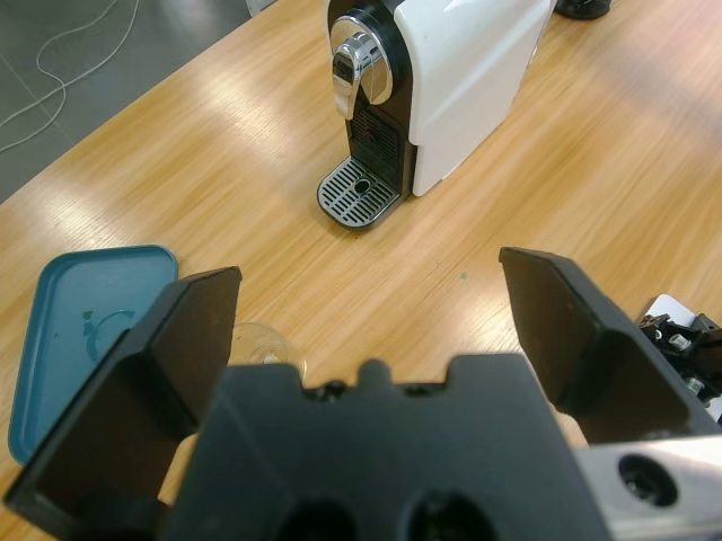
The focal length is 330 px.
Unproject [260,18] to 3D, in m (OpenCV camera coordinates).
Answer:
(-0.173, -0.436, 0.527)

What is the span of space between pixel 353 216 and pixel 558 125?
305 mm

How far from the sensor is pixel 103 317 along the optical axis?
0.387 m

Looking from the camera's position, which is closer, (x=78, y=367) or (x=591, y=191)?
(x=78, y=367)

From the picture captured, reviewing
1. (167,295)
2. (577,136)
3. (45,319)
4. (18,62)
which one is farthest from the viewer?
(18,62)

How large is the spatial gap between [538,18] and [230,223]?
38.9 centimetres

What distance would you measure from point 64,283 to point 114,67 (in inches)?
68.24

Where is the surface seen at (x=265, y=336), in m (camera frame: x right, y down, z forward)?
(-0.115, 0.049, 0.373)

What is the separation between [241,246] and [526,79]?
45.1 cm

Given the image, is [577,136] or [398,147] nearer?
[398,147]

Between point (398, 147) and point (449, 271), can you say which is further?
point (449, 271)

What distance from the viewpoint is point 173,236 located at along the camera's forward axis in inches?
16.36

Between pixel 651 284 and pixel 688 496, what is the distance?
42.9cm

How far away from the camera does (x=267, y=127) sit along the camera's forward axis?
460mm

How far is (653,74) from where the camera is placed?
0.461 meters

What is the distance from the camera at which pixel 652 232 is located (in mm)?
389

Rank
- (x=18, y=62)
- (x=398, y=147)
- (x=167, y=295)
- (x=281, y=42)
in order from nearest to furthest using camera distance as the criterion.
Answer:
(x=167, y=295)
(x=398, y=147)
(x=281, y=42)
(x=18, y=62)

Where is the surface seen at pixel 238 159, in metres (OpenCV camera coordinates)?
(-0.173, -0.177, 0.446)

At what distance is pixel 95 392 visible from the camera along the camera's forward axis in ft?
0.205

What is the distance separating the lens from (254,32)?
0.518m

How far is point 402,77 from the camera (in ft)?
0.839

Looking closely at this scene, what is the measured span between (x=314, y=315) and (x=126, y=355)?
309 millimetres

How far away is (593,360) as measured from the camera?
0.244ft
